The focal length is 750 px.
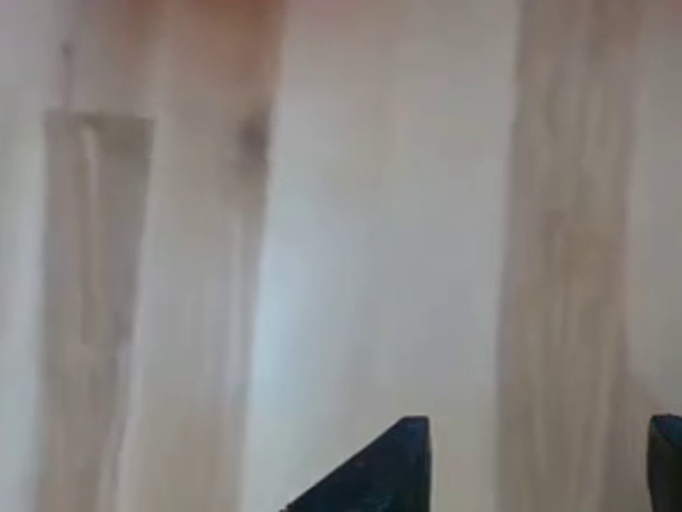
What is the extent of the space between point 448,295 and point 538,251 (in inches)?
1.49

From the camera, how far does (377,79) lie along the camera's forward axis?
290 mm

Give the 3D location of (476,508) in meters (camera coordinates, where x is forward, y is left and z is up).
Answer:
(0.262, -0.049, -0.093)

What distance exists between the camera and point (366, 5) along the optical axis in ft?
0.97

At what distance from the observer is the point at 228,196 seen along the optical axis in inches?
11.39

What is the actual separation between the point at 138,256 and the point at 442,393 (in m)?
0.12

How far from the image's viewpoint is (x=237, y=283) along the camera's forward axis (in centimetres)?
28.4

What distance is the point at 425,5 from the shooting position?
11.53 inches

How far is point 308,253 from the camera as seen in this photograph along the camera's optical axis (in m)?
0.28

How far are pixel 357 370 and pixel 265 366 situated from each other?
33mm

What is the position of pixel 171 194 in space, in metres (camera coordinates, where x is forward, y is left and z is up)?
(0.292, 0.061, 0.022)

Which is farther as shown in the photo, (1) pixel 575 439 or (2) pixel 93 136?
(2) pixel 93 136

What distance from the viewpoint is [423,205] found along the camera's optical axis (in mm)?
281

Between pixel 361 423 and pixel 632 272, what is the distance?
117 mm

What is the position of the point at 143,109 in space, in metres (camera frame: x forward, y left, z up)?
(0.298, 0.071, 0.054)

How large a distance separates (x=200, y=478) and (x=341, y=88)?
15.3 centimetres

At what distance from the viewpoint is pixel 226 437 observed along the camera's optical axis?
0.904 ft

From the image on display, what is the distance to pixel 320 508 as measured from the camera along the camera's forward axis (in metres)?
0.07

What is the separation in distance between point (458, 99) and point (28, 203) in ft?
0.53
